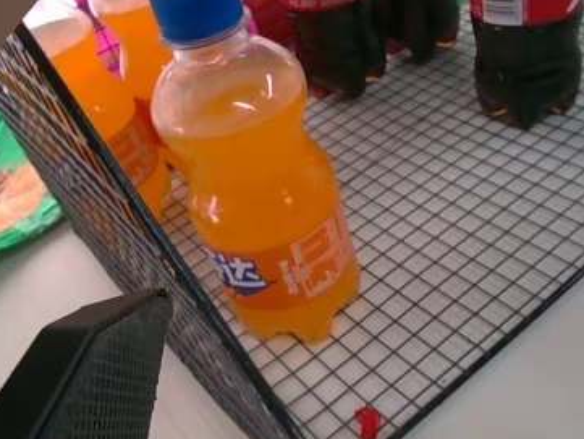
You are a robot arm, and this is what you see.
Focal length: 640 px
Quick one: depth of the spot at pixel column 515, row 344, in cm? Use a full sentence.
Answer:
The range from the camera to the spot at pixel column 515, row 344 is 25.9 cm.
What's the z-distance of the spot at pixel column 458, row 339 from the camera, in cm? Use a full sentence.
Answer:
Measured from the camera, the spot at pixel column 458, row 339 is 26.9 cm away.
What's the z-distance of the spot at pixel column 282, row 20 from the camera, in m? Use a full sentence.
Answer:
The camera sees the spot at pixel column 282, row 20 at a depth of 0.441 m.
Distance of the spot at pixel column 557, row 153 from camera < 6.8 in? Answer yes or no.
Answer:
no
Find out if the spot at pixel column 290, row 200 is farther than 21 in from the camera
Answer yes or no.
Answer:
no
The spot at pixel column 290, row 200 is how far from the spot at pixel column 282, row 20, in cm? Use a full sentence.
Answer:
Between the spot at pixel column 282, row 20 and the spot at pixel column 290, row 200, the distance is 23.7 cm.
